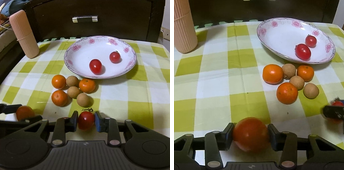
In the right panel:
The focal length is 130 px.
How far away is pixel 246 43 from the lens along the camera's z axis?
0.891 ft

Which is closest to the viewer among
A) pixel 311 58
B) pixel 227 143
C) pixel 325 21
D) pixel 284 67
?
pixel 227 143

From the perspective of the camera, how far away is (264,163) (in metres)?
0.059

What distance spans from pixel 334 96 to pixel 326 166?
0.603ft

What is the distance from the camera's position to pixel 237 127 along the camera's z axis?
0.404 ft

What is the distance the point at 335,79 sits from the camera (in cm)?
22.5

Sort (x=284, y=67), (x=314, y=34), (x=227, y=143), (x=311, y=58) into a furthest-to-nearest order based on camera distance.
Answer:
(x=314, y=34) → (x=311, y=58) → (x=284, y=67) → (x=227, y=143)

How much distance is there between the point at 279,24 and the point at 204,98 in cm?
25.3

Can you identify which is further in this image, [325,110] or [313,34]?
[313,34]

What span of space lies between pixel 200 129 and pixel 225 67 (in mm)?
119

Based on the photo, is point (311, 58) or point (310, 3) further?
point (310, 3)

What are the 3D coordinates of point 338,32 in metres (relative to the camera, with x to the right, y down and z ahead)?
(0.271, -0.187, 0.341)

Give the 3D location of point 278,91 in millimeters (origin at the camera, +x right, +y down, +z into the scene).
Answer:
(28, 9, 178)

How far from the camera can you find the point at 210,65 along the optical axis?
22.6 cm

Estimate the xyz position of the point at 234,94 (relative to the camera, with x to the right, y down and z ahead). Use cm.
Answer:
(-3.7, 1.4, 19.1)

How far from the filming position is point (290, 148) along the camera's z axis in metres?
0.075

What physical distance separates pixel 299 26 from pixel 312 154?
1.051ft

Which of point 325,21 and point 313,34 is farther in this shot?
point 325,21

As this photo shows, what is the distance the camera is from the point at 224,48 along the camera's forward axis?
25.8cm

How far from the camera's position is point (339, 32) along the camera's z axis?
1.127ft

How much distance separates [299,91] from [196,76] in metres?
0.181

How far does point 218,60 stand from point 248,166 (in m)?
0.216

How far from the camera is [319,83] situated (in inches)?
8.49
